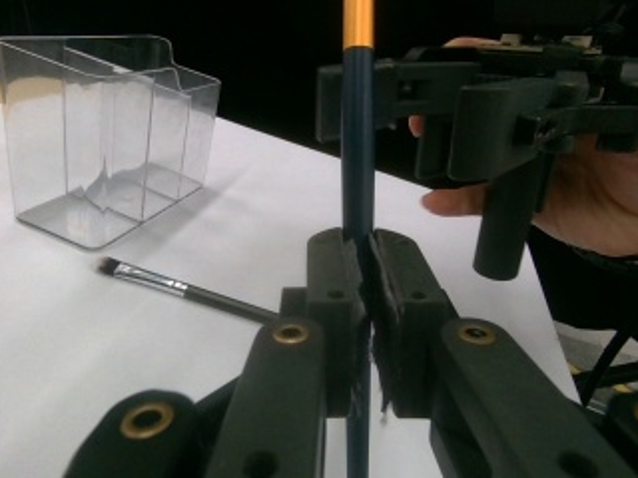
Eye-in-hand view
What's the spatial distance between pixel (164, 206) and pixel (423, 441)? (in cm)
Looks like 21.9 cm.
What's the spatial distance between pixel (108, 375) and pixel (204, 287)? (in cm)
Looks like 7.6 cm.
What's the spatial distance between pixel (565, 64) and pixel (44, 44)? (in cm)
Looks like 25.0 cm.
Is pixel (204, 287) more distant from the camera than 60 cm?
No
